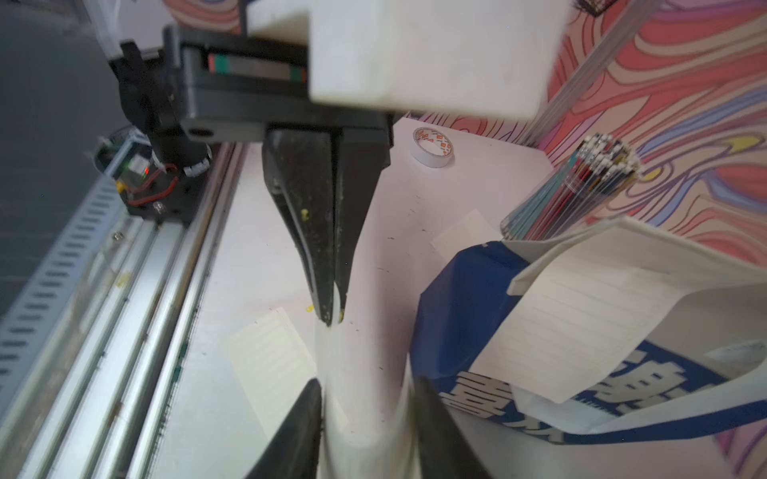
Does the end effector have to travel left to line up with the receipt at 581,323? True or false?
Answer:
false
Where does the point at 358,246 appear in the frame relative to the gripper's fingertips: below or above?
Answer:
above
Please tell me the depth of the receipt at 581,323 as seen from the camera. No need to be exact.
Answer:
roughly 17 cm
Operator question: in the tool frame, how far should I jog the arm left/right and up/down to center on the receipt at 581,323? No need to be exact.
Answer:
right by 13 cm, down by 3 cm
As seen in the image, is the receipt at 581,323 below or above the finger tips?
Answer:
above
